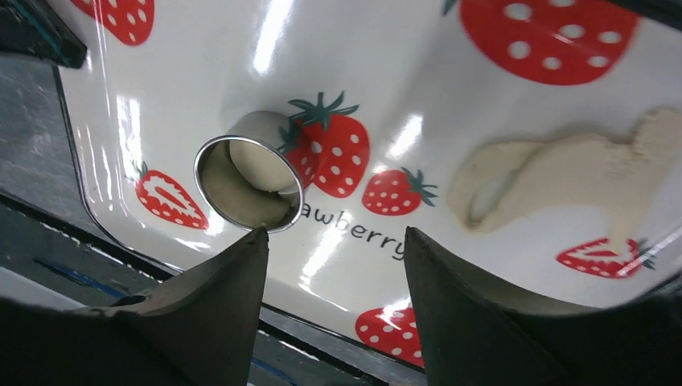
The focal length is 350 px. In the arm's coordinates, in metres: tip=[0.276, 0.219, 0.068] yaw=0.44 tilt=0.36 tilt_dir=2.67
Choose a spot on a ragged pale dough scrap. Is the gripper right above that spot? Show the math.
Ragged pale dough scrap: at (261, 168)
Going straight down, the gripper lands at: (361, 166)
Error right in the image ≈ -0.060 m
Error up in the image ≈ -0.008 m
Image right, in the arm's axes = (cos(yaw), sin(yaw)) = (cos(0.44), sin(0.44)) = (0.905, 0.426)
Image up, in the arm's axes = (-sin(yaw), cos(yaw)) = (-0.426, 0.905)
Move = error right × image right + error up × image up = -0.060 × (0.905, 0.426) + (-0.008) × (-0.426, 0.905) = (-0.051, -0.033) m
Goal = tip + move = (0.276, 0.219) + (-0.051, -0.033) = (0.225, 0.186) m
Length of the move = √((-0.051)² + (-0.033)²) = 0.061 m
Lined up (within 0.02 m)? 0.061 ≥ 0.02, so no
